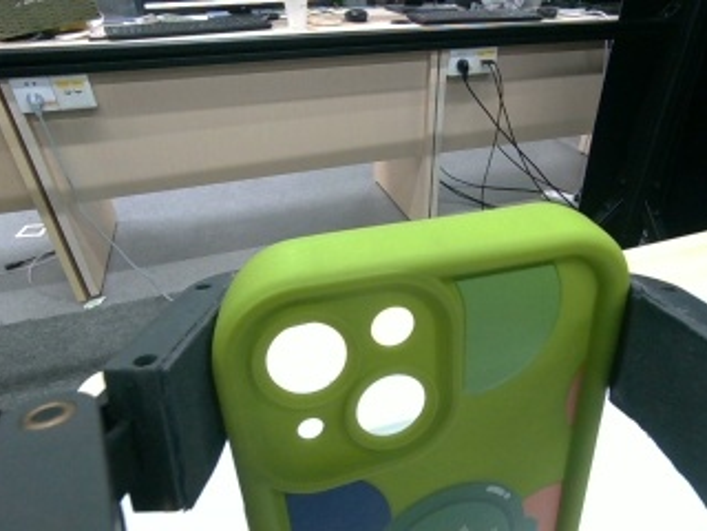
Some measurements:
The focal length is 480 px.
The distance from the camera to the surface at column 579, row 54 is 1.60 m.
Along the camera's viewing axis, the surface at column 219, row 293 is 0.09 m out.
Taking depth into account, the surface at column 579, row 54 and the surface at column 672, row 71 are 0.49 m apart.
The front-to-back separation from the surface at column 672, row 71 back to the surface at column 451, row 78 is 0.37 m.
The camera sees the surface at column 255, row 78 at a depth of 1.41 m.
The range from the camera to the surface at column 425, row 173 is 1.73 m.
